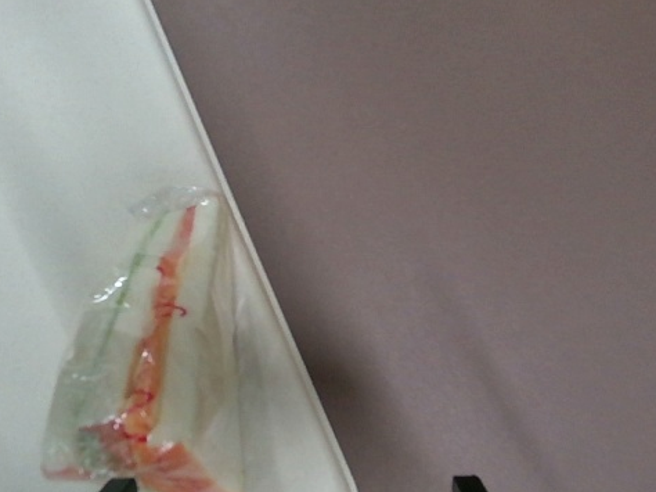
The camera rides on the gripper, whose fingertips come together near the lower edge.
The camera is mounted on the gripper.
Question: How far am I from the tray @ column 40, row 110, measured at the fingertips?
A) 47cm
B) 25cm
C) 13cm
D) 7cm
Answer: B

